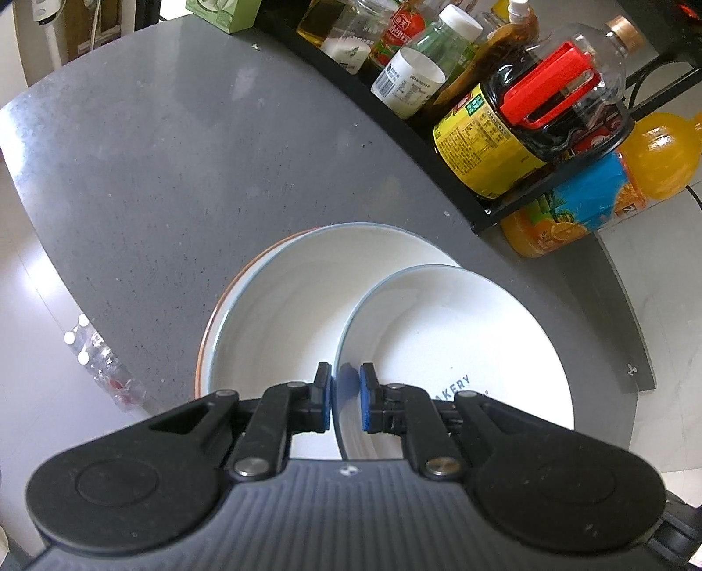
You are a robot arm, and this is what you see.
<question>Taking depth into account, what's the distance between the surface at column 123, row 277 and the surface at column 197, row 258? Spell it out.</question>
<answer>fifty millimetres</answer>
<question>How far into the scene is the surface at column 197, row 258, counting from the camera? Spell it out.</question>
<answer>one hundred ninety-one millimetres</answer>
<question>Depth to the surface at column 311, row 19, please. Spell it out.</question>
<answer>two hundred fifty-six millimetres</answer>
